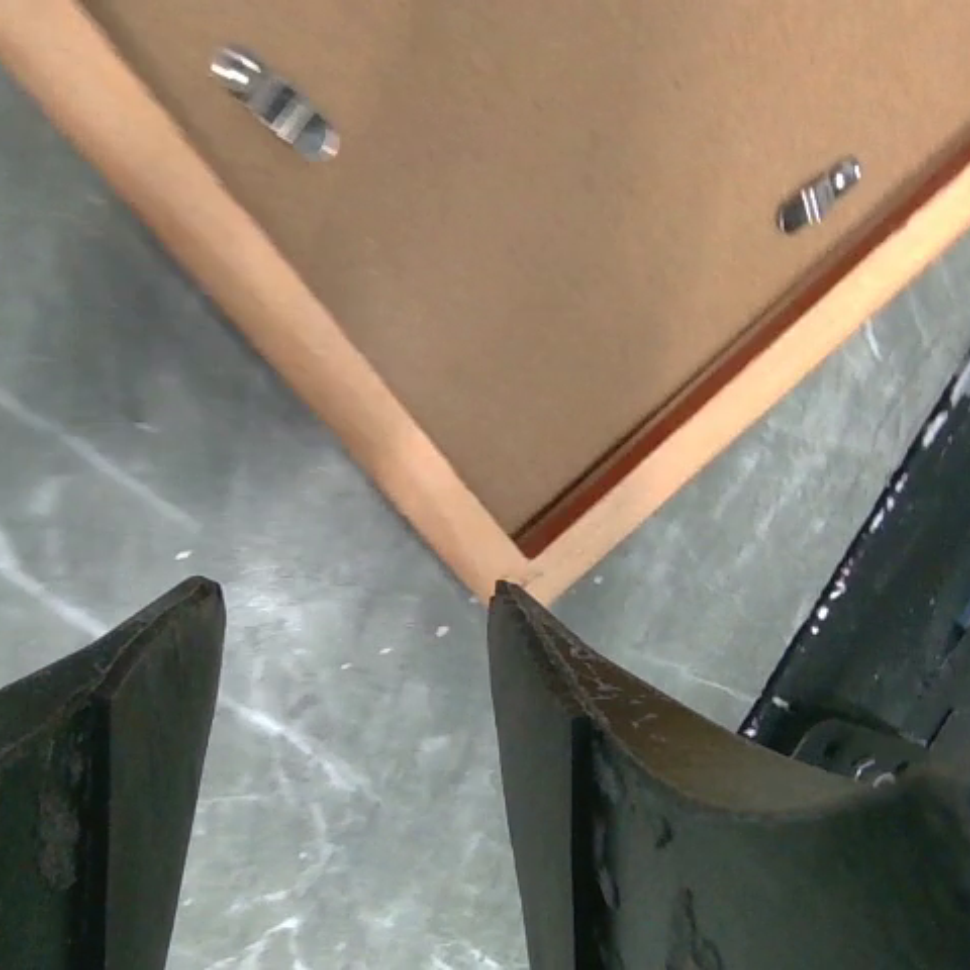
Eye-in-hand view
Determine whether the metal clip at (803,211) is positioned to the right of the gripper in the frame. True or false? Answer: true
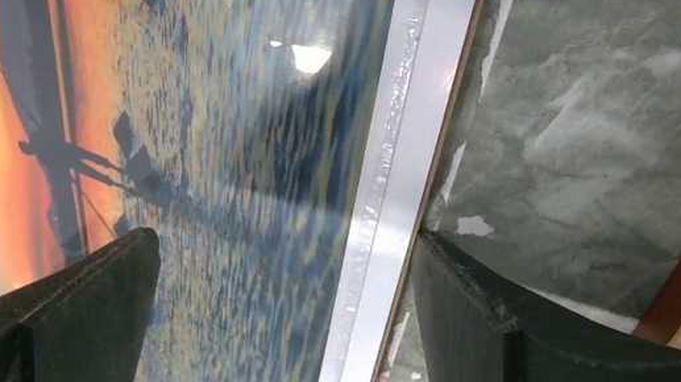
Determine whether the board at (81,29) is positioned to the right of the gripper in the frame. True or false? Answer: false
